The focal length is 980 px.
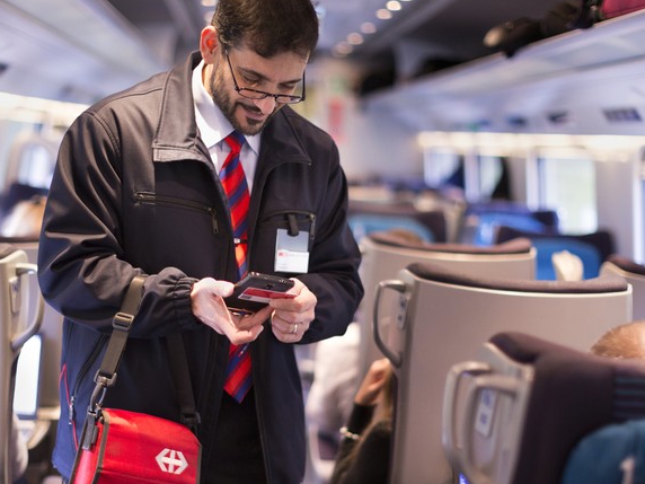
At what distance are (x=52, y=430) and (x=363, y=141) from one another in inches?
552

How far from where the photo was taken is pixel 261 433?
2.41 m

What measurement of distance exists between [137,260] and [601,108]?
17.5 ft

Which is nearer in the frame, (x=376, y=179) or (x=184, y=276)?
(x=184, y=276)

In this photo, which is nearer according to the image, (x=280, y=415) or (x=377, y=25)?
(x=280, y=415)

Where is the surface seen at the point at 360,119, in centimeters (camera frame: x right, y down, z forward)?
(70, -229, 1830)

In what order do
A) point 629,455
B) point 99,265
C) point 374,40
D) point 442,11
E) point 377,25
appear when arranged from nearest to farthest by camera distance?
point 629,455 < point 99,265 < point 442,11 < point 377,25 < point 374,40

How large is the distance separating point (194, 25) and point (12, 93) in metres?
2.78

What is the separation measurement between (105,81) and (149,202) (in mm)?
8091

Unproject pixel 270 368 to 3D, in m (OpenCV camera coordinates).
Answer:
(-0.13, 0.32, 2.44)

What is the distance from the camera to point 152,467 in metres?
2.27

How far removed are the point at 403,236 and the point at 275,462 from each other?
11.3ft

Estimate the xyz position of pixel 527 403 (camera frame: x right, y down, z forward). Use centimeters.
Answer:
(35, 27, 168)

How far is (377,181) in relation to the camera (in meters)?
17.4

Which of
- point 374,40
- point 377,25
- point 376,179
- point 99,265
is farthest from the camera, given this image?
point 376,179

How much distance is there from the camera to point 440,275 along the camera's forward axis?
3.48 meters

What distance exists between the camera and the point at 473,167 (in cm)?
1503

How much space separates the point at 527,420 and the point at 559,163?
31.5 ft

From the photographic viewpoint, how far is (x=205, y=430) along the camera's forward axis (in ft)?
7.88

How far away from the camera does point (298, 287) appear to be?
232 cm

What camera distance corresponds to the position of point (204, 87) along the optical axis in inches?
98.4

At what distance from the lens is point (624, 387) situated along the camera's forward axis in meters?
1.71

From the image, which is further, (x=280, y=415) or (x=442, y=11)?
(x=442, y=11)
